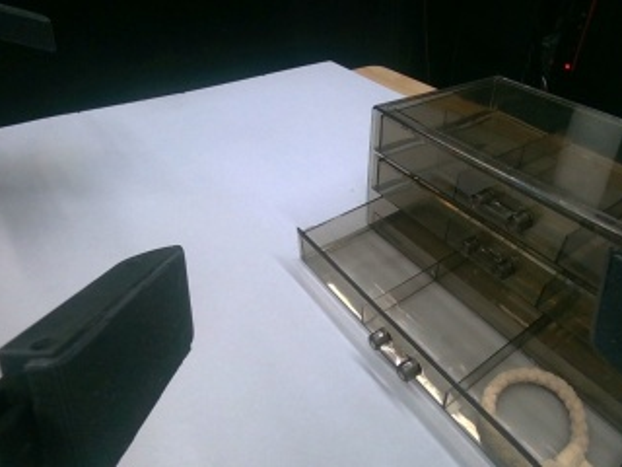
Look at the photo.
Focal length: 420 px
Input: Find the distance between the open bottom drawer at (x=440, y=337) and the camera.
(A) 25.6 cm
(B) 13.6 cm
Output: A
Input: From where the camera is, is pixel (x=477, y=339) the more distant one compared to pixel (x=525, y=74)?
(A) Yes
(B) No
Output: B
Input: As seen in the photo, which lies farther from the camera: pixel (x=401, y=347) or pixel (x=119, y=255)?
(A) pixel (x=401, y=347)
(B) pixel (x=119, y=255)
Output: B
